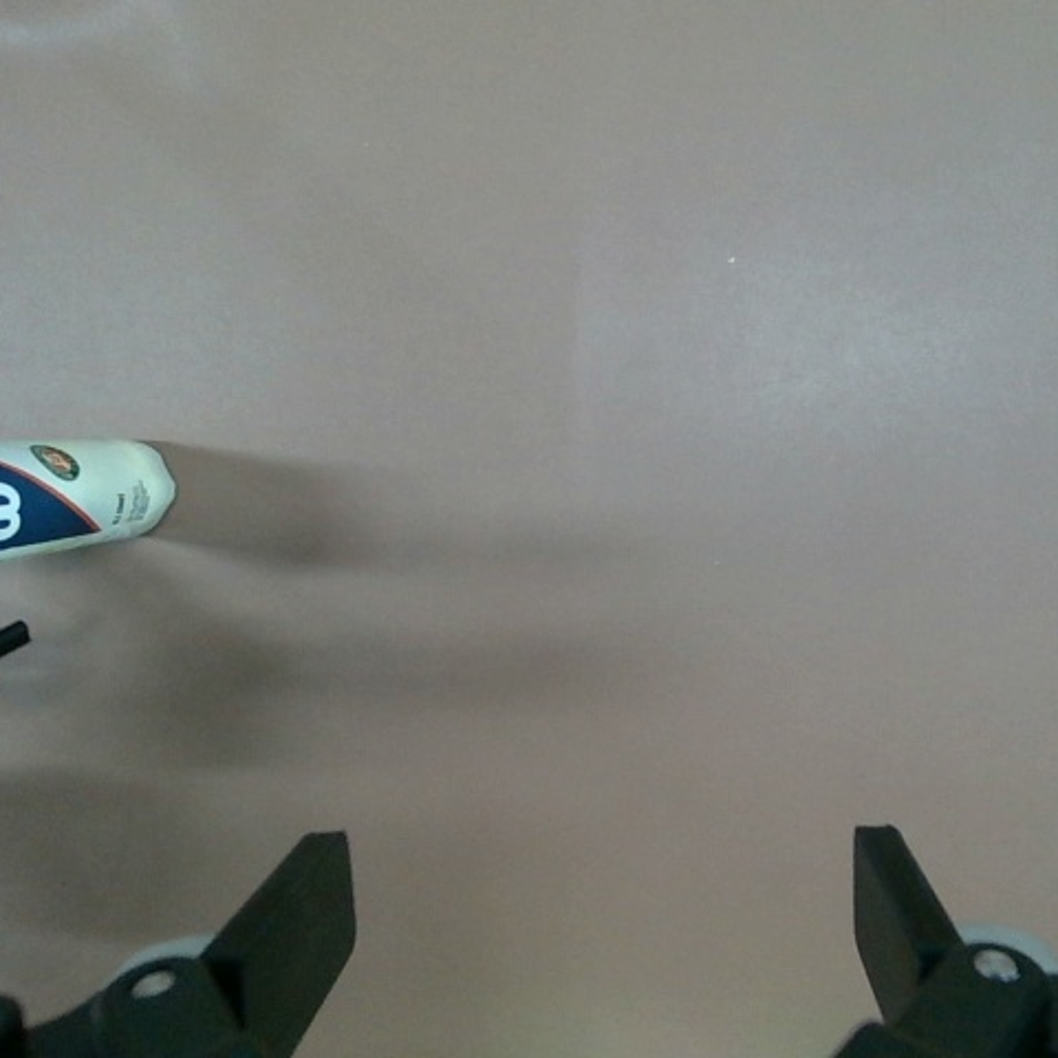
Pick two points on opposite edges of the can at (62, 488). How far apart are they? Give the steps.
True size ≈ 6.8 cm
Edges: (62, 441), (62, 549)
Apparent size = 549 − 441 = 108 px
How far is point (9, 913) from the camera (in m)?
0.68
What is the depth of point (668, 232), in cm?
60.4
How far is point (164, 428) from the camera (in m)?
0.63
